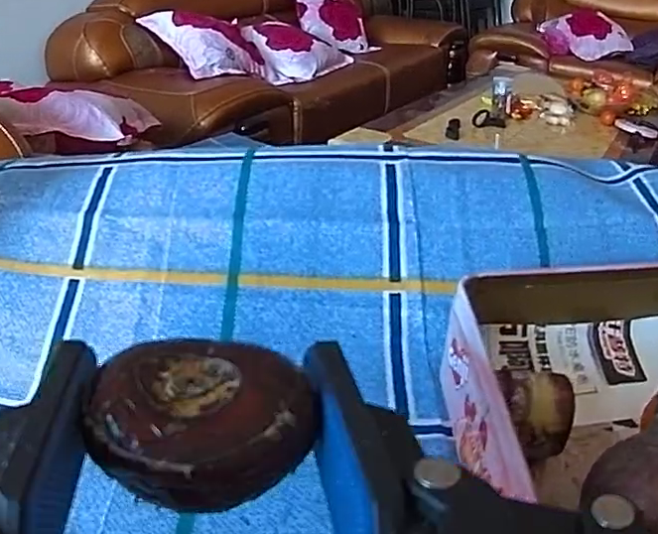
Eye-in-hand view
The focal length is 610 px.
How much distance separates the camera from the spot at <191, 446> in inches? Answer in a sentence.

Seen from the camera, the spot at <191, 446> lies at a depth of 3.6 inches.

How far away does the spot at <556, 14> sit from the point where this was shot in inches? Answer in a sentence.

From the look of it, the spot at <556, 14> is 131.8 inches from the camera.

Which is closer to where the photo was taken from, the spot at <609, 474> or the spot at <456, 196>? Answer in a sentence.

The spot at <609, 474> and the spot at <456, 196> differ in depth, and the closer of them is the spot at <609, 474>.

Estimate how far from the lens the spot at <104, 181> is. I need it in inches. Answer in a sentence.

The distance between the lens and the spot at <104, 181> is 12.6 inches.

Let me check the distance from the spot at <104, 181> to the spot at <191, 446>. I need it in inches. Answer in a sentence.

The distance separating the spot at <104, 181> and the spot at <191, 446> is roughly 10.3 inches.

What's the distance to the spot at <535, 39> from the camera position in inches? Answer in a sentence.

The image puts the spot at <535, 39> at a depth of 121.7 inches.

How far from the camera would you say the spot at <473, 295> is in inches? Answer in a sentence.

In camera coordinates, the spot at <473, 295> has a depth of 10.3 inches.

